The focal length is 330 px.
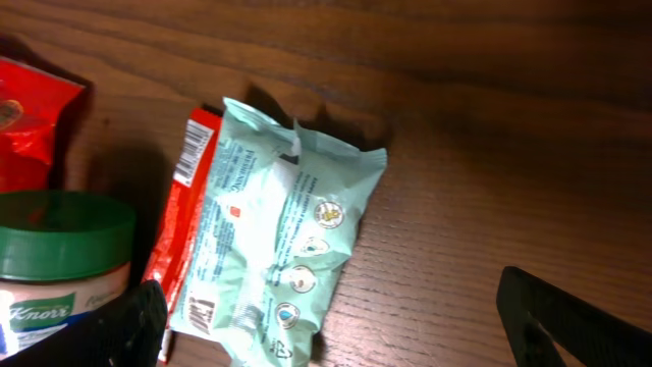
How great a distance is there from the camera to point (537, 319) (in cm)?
7.8

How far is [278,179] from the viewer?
144mm

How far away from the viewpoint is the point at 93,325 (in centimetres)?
6.9

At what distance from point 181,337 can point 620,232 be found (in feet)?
0.750

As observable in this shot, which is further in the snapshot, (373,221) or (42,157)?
(42,157)

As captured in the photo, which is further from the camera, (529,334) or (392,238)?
(392,238)

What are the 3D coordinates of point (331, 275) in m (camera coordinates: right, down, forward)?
(0.004, 0.044, 0.155)

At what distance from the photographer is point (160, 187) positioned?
7.50 inches

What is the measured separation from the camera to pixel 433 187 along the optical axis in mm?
153

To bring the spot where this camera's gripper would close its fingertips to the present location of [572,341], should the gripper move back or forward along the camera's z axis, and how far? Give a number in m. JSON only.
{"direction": "back", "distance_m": 0.027}

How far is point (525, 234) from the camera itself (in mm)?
145

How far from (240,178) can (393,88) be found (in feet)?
0.268

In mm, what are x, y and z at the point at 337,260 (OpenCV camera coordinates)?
(7, 36, 153)

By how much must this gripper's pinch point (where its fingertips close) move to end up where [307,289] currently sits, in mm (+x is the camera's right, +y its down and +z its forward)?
(-7, 15, 59)

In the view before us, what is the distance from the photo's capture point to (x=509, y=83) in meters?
0.141

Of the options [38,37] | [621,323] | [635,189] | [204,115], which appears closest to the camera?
[621,323]

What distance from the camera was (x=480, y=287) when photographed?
15.1 cm

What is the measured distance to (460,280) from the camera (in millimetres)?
153

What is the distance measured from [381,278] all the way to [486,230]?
2.11 inches

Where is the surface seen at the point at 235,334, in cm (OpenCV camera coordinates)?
(-4.2, 7.3, 15.7)

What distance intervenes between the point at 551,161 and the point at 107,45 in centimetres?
24.1

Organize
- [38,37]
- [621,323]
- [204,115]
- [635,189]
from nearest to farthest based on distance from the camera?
[621,323] < [635,189] < [204,115] < [38,37]

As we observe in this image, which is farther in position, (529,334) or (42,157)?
(42,157)

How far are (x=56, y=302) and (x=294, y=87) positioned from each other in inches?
5.82

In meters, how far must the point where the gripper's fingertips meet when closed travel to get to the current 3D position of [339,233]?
0.054

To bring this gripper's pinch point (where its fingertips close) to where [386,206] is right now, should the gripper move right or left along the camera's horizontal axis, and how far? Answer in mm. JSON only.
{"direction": "right", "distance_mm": 31}
